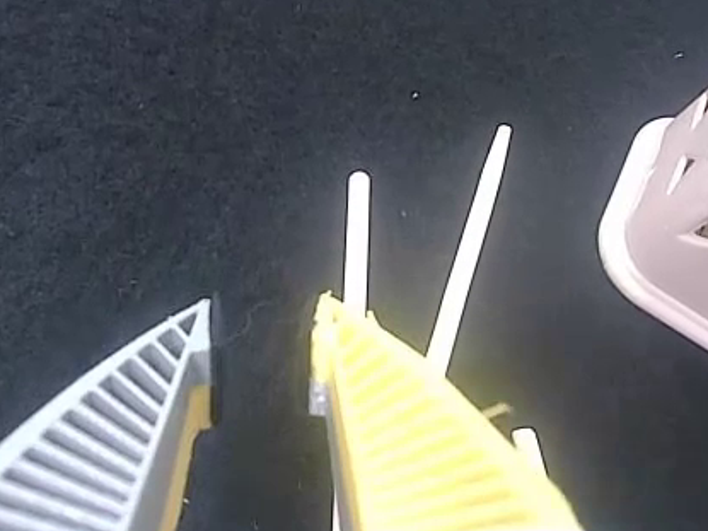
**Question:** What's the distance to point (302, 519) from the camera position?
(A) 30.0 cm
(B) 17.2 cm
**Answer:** (B) 17.2 cm

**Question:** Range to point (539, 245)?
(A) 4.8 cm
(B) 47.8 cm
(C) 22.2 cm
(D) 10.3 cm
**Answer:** (C) 22.2 cm

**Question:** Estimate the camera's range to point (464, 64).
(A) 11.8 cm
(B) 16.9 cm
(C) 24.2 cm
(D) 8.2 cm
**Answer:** (C) 24.2 cm

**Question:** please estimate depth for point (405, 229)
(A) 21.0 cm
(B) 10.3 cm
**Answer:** (A) 21.0 cm

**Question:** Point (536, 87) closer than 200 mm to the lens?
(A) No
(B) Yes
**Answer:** (A) No

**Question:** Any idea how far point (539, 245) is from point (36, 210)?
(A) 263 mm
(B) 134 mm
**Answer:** (B) 134 mm

